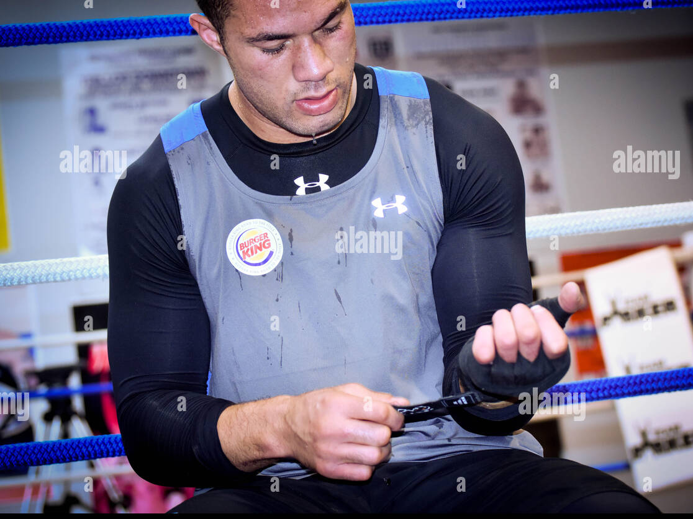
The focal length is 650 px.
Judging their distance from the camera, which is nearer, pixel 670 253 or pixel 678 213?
pixel 678 213

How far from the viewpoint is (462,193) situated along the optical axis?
3.33ft

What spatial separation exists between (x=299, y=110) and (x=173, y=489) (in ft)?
7.32

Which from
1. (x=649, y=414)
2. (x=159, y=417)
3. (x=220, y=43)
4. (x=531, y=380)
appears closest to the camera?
(x=531, y=380)

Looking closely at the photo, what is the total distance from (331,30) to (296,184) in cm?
25

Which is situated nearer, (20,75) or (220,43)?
(220,43)

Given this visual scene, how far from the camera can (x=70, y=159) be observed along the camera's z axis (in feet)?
9.63

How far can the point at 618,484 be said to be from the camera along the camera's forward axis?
0.77 m

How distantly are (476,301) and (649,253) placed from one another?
1.69m

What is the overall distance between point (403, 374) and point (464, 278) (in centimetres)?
17

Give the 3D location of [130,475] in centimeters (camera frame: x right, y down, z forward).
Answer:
(-94, 94, 282)

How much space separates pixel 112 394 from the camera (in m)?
2.89

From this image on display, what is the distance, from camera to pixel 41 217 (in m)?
3.03

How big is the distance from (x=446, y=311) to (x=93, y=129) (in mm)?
2532

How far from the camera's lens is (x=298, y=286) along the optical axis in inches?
39.0

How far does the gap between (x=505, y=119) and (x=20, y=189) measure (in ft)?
7.53

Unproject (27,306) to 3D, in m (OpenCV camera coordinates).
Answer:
(-1.47, 0.22, 3.03)

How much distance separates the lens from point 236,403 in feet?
3.12

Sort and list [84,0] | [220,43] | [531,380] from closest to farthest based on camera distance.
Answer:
[531,380] → [220,43] → [84,0]

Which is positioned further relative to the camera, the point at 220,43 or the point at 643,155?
the point at 643,155

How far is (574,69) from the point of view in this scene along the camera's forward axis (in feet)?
10.3

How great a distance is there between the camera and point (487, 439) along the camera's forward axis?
949mm

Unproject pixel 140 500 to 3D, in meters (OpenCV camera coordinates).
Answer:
(-0.89, 1.04, 2.80)
